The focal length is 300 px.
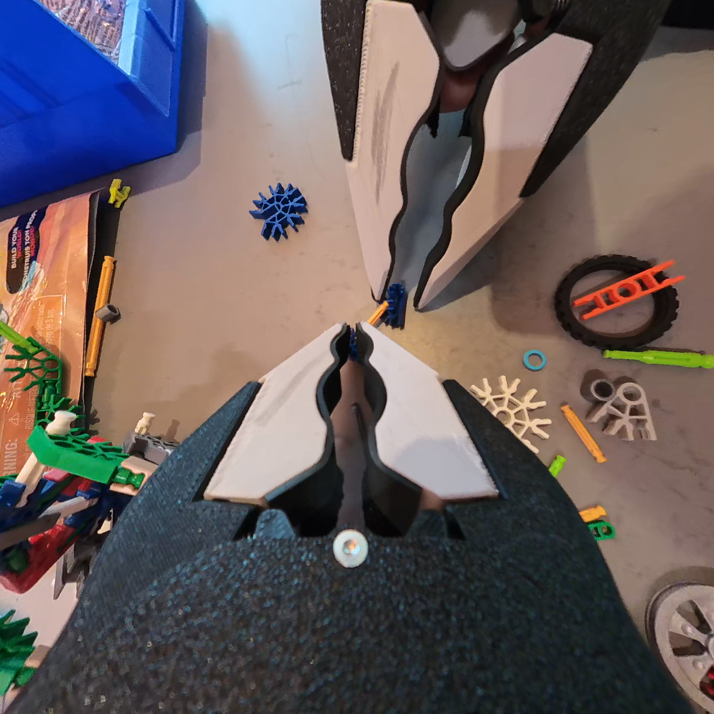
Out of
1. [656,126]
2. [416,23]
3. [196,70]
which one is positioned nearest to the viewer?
[416,23]

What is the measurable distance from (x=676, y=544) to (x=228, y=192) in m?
0.300

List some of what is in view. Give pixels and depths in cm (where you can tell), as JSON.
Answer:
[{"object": "blue bin", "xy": [77, 96], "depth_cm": 18.0}, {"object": "blue snowflake connector", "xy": [279, 211], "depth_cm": 18.8}, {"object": "rod", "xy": [376, 313], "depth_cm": 15.9}, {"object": "grey table", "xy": [231, 328], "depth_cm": 18.5}, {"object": "small blue connector", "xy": [352, 345]}, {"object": "silver wheel hub", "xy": [684, 633], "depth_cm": 10.6}]

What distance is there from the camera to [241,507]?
0.203ft

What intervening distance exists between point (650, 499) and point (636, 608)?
0.135ft

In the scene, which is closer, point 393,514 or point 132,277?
point 393,514

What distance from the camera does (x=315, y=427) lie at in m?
0.079

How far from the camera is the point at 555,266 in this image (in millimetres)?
150

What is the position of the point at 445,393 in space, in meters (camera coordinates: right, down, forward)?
(0.027, 0.011, 0.091)

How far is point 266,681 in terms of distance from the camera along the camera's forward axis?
3.8 centimetres

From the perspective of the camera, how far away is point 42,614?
0.168 metres

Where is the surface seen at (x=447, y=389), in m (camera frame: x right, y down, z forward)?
(0.028, 0.010, 0.092)

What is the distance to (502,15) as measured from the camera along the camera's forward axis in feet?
0.308

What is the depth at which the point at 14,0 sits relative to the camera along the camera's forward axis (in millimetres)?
137

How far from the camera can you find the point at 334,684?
3.8 cm

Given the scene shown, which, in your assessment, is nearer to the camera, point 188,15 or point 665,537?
point 665,537

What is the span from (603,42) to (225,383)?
0.669 ft

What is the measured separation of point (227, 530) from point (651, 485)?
16.0 centimetres
